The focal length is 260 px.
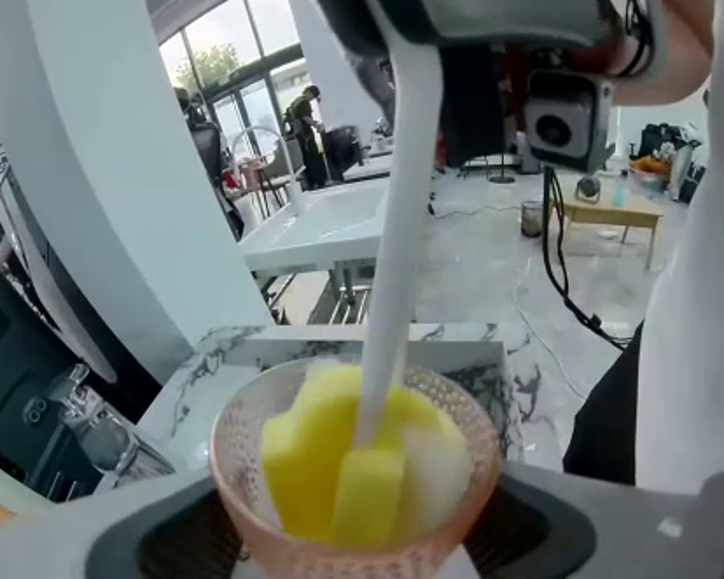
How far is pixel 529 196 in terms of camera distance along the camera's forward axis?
10.113ft

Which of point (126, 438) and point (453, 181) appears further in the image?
point (453, 181)

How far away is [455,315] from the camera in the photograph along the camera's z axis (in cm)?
153.3

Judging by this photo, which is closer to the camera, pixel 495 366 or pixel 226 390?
pixel 495 366

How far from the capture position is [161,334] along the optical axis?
357mm

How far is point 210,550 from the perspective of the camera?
2.11 inches

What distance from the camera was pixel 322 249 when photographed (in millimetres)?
636

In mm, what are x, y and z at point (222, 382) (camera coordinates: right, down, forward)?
(-204, 132, 339)

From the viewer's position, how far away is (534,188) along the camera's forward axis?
11.021 ft

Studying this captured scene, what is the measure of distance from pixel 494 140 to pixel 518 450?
0.219 m

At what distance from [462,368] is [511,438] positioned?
105mm

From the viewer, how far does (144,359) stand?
1.421ft

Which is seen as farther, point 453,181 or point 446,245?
point 453,181

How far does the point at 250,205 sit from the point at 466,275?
8.806ft

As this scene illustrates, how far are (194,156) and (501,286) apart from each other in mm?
1789

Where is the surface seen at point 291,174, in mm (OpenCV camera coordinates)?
(-262, -448, 973)

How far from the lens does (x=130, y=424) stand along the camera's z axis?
0.617 feet

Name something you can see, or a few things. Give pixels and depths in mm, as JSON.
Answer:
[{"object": "pink textured cup", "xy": [285, 543], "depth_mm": 45}]
